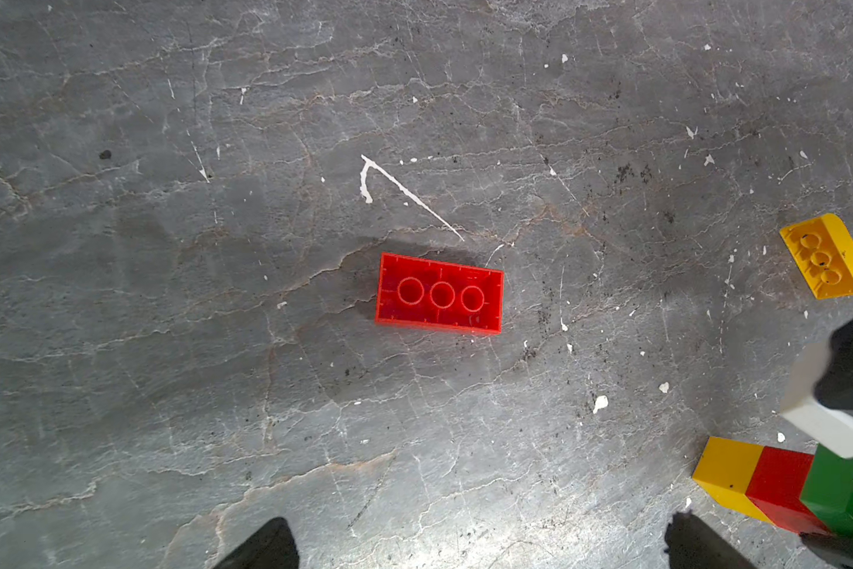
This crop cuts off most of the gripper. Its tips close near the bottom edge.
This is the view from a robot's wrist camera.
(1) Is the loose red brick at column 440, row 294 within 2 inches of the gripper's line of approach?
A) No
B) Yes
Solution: B
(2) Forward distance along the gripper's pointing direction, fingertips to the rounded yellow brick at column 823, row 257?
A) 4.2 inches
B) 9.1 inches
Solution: B
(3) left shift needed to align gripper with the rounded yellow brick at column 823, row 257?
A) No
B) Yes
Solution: A
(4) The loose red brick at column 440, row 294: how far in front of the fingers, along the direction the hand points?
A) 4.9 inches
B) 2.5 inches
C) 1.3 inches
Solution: A
